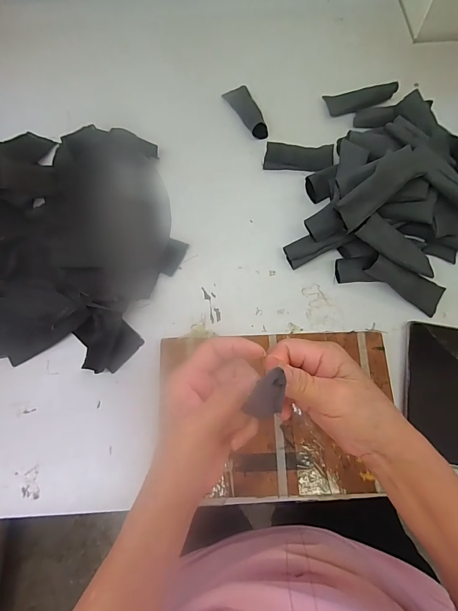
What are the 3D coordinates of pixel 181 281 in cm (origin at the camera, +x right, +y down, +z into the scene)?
(-6.4, -3.3, 46.6)

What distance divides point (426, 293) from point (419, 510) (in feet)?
0.892

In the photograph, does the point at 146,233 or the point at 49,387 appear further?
the point at 146,233

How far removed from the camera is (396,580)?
0.349 meters

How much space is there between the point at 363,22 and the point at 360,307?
54.2 centimetres

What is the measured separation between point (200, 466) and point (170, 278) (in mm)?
282

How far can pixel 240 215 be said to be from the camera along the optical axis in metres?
0.503

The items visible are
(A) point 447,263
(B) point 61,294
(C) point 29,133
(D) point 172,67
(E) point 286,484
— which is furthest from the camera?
(D) point 172,67

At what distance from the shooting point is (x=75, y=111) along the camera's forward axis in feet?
1.880

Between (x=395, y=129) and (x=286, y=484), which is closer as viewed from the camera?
(x=286, y=484)

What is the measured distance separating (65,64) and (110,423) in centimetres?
64.0

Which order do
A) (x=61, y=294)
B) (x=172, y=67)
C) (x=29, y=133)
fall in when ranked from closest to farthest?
(x=61, y=294) → (x=29, y=133) → (x=172, y=67)

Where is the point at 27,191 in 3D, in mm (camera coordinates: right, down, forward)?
(-288, -163, 498)

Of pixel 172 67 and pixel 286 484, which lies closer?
pixel 286 484

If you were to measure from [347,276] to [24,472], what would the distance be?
1.483 feet

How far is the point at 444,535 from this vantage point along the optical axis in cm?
24.6

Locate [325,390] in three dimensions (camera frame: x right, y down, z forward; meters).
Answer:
(0.068, 0.060, 0.245)

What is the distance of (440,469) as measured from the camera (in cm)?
24.9

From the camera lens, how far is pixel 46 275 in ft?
1.399

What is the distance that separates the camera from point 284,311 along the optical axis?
45.2 centimetres

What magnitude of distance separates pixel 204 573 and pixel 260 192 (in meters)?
0.466

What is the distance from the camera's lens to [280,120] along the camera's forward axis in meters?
0.563

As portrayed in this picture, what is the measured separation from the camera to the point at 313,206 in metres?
0.503
